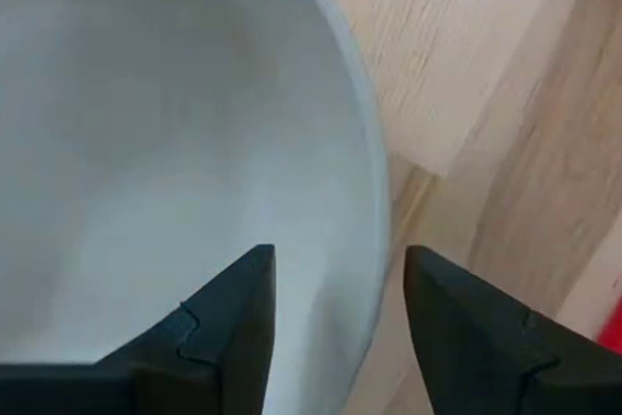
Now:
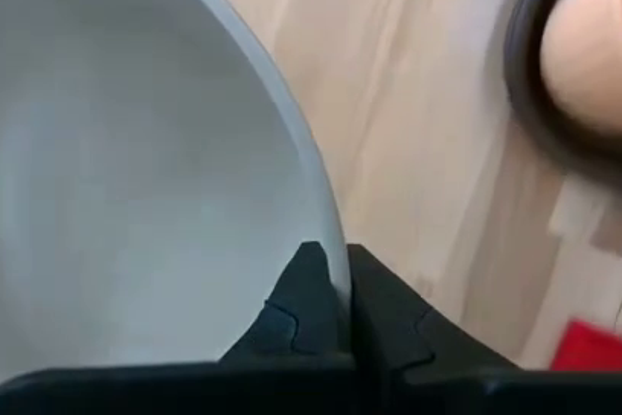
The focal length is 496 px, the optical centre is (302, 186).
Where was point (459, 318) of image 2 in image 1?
[471, 240]
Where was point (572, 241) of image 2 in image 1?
out of view
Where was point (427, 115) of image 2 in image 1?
out of view
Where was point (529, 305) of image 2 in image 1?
[588, 231]
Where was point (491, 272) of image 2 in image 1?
[537, 169]
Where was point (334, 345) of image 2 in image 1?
on the gripper
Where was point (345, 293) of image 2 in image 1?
on the gripper
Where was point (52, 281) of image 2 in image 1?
out of view
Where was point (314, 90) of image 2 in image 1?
out of view
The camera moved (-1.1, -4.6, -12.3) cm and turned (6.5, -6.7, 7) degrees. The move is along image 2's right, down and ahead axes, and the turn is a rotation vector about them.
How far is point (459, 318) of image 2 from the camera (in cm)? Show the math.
Match in image 1: (471, 240)
Lens distortion: small
Corrected for the turn = (471, 240) rotated by (-6.5, 6.7, -7) degrees = (552, 276)
Disparity in x = 552 - 459 = 93 px
Pixels from centre = 552 - 302 = 250 px
Depth = (focal length * move right - pixels from centre * move ahead) / disparity = (496 * (-1.1) - 250 * (-12.3)) / 93 = (-545.6 - (-3075)) / 93 = 2529.4 / 93 = 27.2 cm
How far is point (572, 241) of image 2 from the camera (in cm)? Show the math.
Match in image 1: out of view, so can't triangulate
Depth by eye ≈ 26.8 cm
